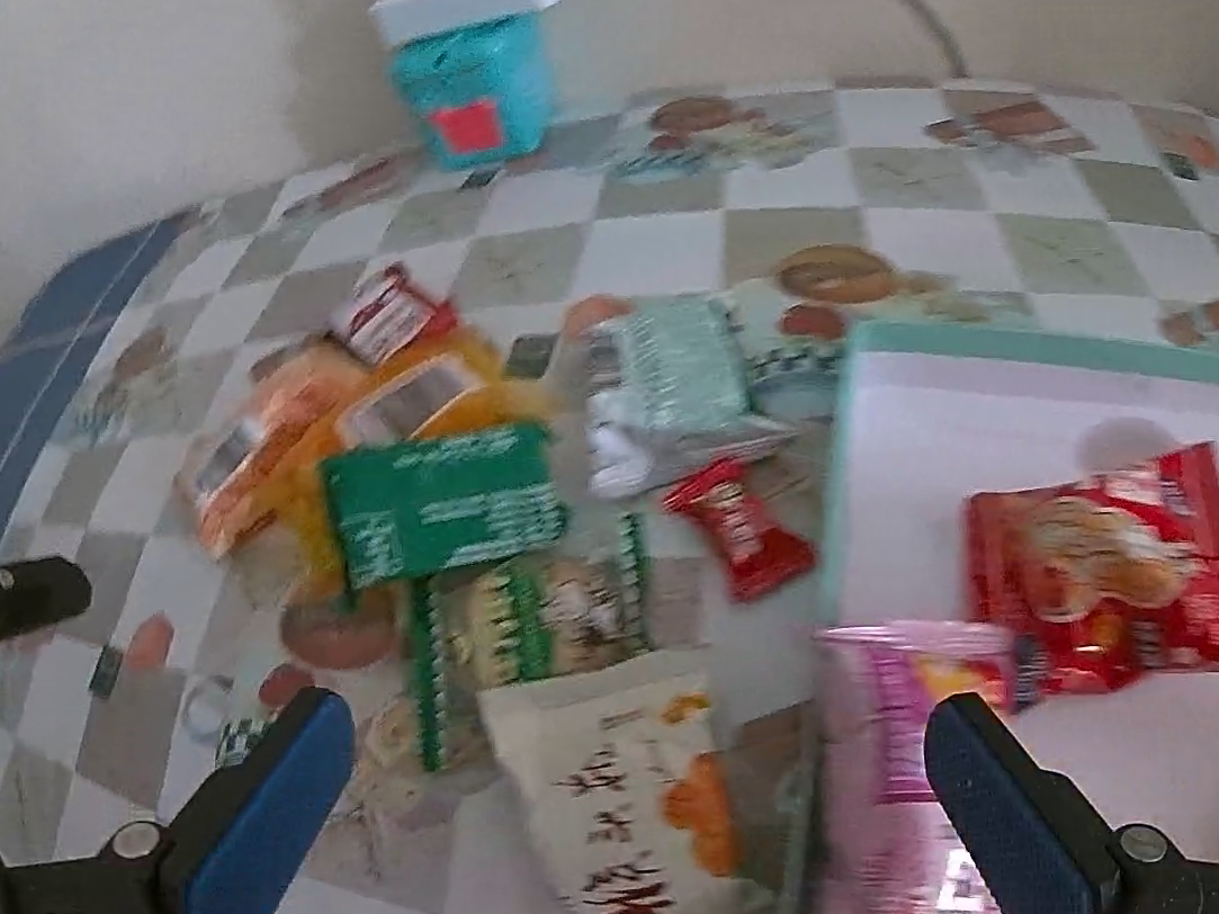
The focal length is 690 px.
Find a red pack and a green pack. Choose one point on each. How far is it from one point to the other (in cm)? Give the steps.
Red pack: pixel (1118, 573), depth ≈ 14.5 cm
Green pack: pixel (449, 502), depth ≈ 20.6 cm
Gap across the image ≈ 18.1 cm
Depth gap = 20.6 - 14.5 = 6.1 cm
Total distance = √(gap across the image² + depth gap²) = √(18.1² + 6.1²) = 19.1 cm
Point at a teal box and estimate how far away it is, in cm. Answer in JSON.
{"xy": [474, 86], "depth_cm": 33.9}
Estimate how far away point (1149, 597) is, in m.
0.137
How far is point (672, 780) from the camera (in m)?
0.159
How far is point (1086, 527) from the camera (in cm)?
15.1
